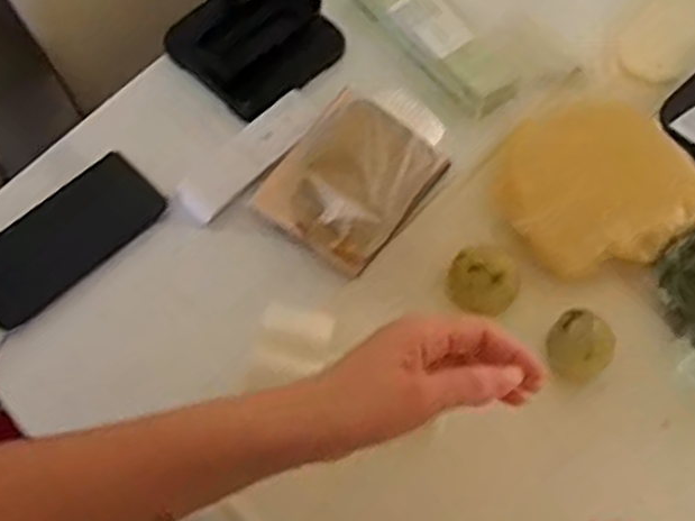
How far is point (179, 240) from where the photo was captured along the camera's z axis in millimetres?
632

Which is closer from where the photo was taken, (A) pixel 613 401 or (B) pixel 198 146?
(A) pixel 613 401

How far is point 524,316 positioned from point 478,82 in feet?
0.662

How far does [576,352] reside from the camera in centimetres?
56.8

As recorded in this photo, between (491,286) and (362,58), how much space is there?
0.248 metres

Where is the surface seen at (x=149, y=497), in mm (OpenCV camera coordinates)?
(-106, 127, 427)

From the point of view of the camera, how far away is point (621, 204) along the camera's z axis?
0.608 metres

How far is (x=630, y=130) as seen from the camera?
2.118 feet

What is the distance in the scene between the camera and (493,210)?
24.54 inches

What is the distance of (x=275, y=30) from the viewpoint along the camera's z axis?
685 mm

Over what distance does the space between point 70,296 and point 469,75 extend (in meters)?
0.367

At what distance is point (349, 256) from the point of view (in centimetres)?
60.7

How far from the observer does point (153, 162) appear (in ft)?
2.157

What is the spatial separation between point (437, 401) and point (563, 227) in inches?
9.48

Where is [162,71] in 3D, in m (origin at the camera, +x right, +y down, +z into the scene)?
(-0.161, -0.164, 0.691)

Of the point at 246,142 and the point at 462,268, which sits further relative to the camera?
the point at 246,142

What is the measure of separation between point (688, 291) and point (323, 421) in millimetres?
306

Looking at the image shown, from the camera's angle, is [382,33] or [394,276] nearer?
[394,276]

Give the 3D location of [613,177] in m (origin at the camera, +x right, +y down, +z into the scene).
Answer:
(0.205, -0.064, 0.622)

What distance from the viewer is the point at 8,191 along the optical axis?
0.642m

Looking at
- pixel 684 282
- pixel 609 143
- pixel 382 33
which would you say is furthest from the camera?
pixel 382 33

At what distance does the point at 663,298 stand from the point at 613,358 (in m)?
0.058

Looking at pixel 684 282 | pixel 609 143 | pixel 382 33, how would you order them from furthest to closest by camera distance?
1. pixel 382 33
2. pixel 609 143
3. pixel 684 282
